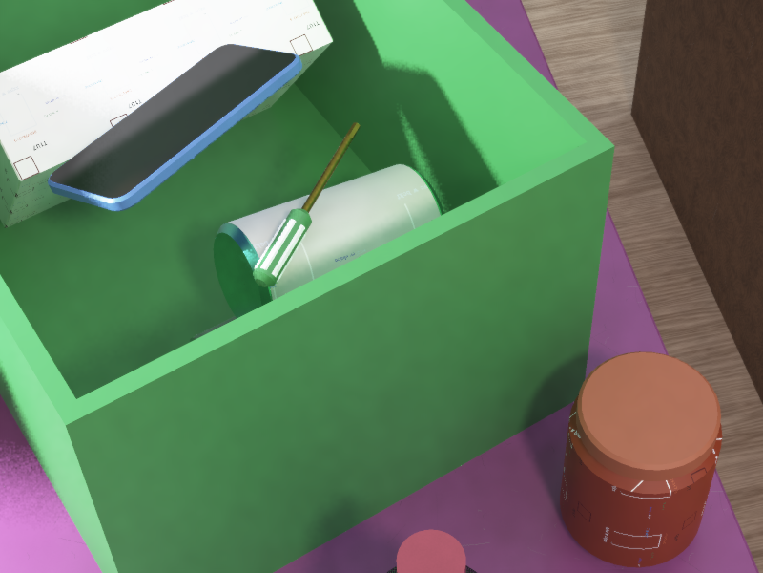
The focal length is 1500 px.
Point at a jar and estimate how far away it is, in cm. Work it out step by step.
Location: (640, 458)
Endpoints: (565, 447), (714, 472)
Apparent size = sqrt((714 - 565)^2 + (472 - 447)^2) = 151 px
Physical size ≈ 7.9 cm
Depth = focal length * physical size / apparent size = 1500 * 7.9 / 151 = 78.5 cm
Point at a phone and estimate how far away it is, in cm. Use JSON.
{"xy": [174, 126], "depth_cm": 82.1}
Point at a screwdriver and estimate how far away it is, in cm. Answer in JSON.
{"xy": [296, 225], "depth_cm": 80.3}
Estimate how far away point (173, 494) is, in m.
0.73
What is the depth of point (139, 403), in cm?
67.0
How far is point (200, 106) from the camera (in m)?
0.83
